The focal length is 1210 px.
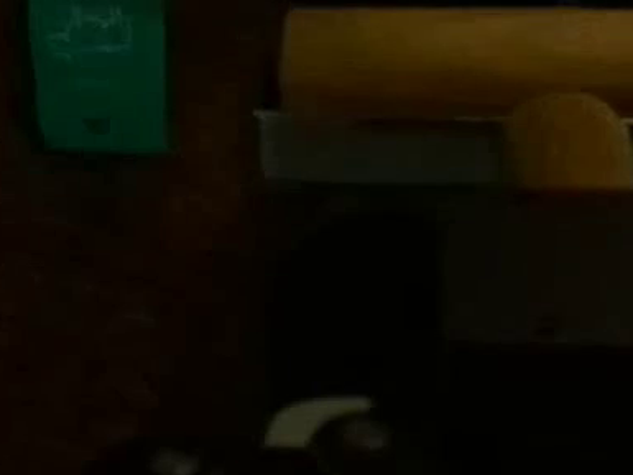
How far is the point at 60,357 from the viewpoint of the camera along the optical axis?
0.327m

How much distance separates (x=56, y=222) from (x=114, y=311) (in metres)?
0.028

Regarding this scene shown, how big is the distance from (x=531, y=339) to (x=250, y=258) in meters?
0.204

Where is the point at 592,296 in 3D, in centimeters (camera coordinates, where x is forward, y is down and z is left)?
(13.2, 0.7, -3.1)

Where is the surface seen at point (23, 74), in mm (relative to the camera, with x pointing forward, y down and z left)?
(323, -43, 76)

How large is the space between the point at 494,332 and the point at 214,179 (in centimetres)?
20.5

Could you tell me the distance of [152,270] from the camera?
1.067ft

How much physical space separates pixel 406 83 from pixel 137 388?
0.498 ft

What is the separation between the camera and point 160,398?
32.7 cm

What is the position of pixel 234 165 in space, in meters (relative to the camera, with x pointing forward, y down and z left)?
(0.323, -0.019, 0.021)

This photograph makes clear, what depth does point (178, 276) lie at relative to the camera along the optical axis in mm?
325

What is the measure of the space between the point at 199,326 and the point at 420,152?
0.138 metres

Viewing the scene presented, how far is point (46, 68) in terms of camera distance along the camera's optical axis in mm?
311

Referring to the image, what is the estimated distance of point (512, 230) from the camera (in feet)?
0.487

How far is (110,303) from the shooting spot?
0.326 m

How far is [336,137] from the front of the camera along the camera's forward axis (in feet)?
0.671

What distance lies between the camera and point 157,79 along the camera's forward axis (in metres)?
0.312
